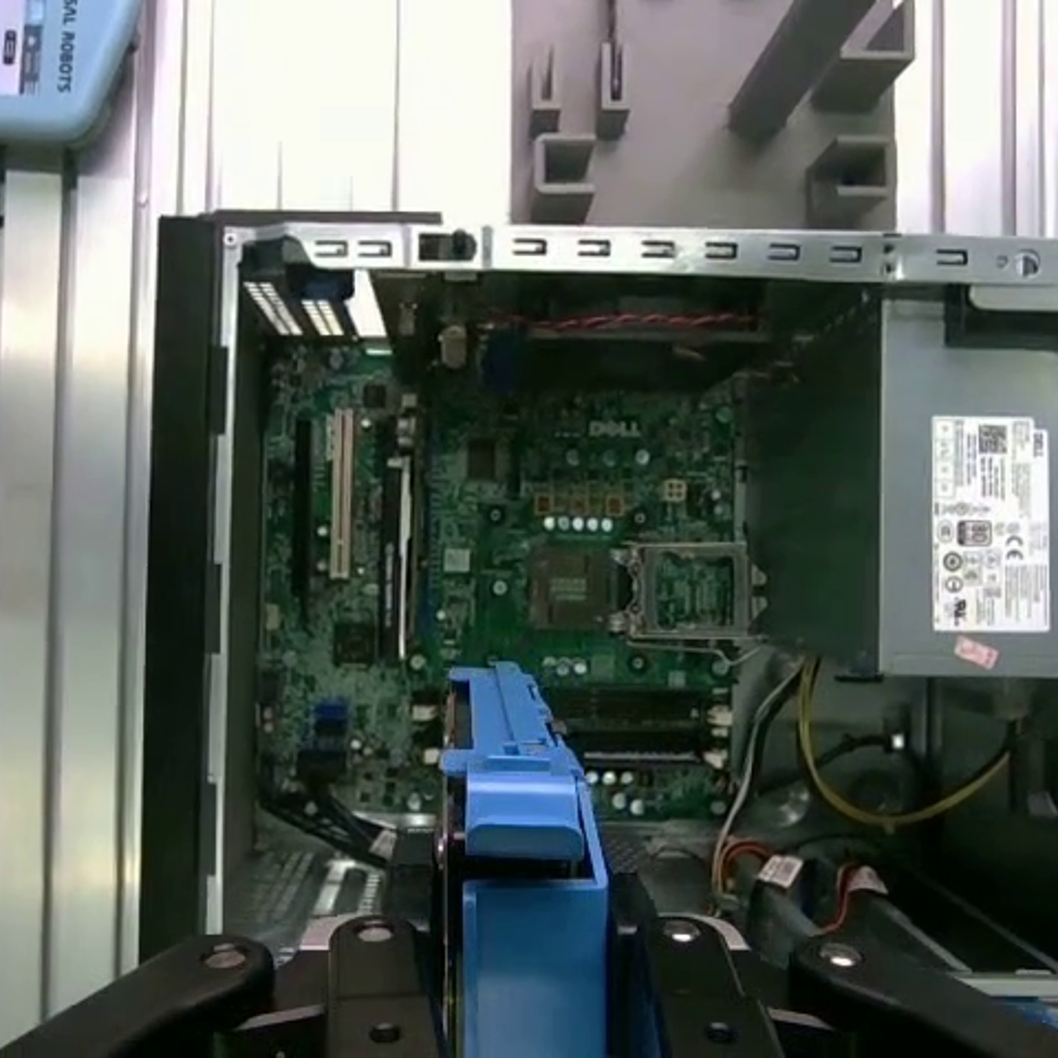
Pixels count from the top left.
how wide would u say the white label seen at [986, 461] is
Reply in plain English.
I'd estimate 4.2 cm.
Whats the length of the white label seen at [986, 461]
Reply in plain English.
It's about 7.7 cm long.
